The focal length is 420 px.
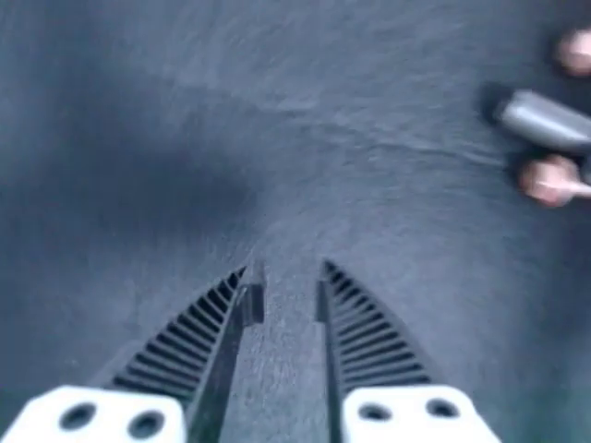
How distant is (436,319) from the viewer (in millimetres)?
167

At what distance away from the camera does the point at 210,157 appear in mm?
177

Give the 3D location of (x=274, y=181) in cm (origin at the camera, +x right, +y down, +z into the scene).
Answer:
(-0.9, -1.6, 17.5)

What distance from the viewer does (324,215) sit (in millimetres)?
173

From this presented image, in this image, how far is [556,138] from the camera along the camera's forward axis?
16.4 centimetres

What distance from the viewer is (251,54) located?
0.182 meters

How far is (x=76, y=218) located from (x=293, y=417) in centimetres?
12.0

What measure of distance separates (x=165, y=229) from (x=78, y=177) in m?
0.044

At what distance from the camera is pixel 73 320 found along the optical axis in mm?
170

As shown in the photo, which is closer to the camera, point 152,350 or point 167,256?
point 152,350

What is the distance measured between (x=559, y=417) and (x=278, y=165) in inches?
5.88

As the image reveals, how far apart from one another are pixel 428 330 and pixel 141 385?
0.121 m

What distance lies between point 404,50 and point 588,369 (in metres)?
0.150

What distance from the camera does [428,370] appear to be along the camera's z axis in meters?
0.084

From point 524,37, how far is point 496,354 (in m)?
0.135

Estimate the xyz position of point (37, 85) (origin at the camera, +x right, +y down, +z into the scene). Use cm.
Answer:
(-11.2, -5.9, 18.2)

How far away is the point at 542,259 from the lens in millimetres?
170

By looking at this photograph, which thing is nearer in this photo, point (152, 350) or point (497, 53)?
point (152, 350)

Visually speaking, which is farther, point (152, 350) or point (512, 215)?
point (512, 215)

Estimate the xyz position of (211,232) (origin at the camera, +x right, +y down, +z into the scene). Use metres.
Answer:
(-0.035, 0.005, 0.173)

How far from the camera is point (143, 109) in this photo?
0.180 metres
